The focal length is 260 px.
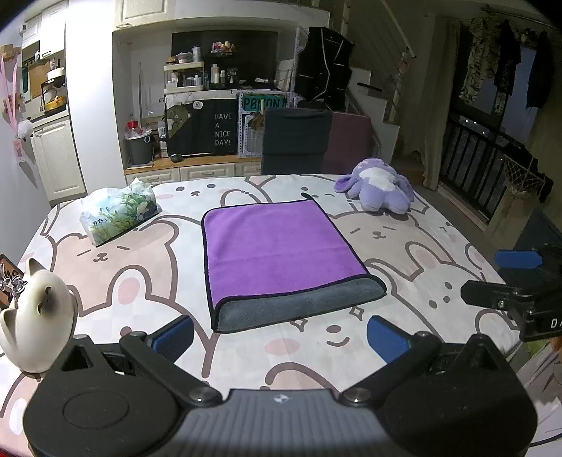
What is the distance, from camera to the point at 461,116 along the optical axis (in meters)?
2.184

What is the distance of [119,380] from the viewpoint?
0.189 ft

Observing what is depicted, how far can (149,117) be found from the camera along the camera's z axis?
205.5 cm

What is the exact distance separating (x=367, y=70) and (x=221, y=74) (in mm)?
1276

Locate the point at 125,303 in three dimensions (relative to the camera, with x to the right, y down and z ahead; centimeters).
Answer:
(-26.2, 8.0, 38.5)

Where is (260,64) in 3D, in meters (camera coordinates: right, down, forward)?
(-0.184, -1.795, 1.969)

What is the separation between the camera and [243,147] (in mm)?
2133

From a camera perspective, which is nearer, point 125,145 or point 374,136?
point 125,145

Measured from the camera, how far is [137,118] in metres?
1.983

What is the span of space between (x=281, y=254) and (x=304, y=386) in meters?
0.261

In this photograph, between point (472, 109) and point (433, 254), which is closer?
point (433, 254)

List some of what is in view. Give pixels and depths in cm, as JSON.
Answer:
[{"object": "purple plush toy", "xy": [378, 190], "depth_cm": 64.5}, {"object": "tissue pack", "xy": [119, 214], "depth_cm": 48.6}, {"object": "bear-print cloth", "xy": [141, 281], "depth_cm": 42.5}, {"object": "dark chair", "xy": [297, 141], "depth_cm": 133.5}, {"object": "purple towel", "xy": [281, 250], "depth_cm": 51.8}]

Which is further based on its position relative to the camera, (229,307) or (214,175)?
(214,175)

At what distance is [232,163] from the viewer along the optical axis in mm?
2167

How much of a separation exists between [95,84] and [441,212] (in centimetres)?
340.3

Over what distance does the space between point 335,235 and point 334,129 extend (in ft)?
5.611

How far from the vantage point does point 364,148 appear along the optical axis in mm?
2119

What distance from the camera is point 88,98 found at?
138.1cm
